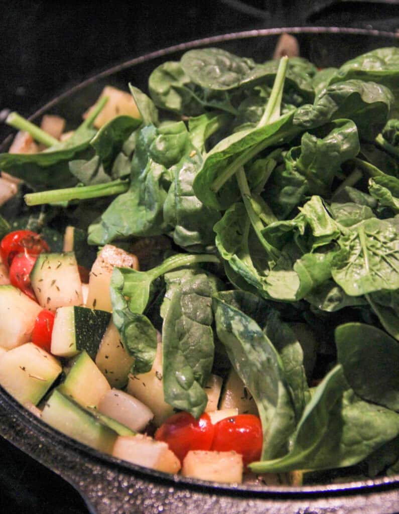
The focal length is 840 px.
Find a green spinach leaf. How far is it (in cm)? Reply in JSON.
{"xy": [188, 341], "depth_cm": 32.3}
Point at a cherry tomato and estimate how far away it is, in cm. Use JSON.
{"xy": [186, 433], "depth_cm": 31.0}
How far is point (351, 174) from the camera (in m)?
0.35
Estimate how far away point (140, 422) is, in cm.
32.0
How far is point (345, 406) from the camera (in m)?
0.30
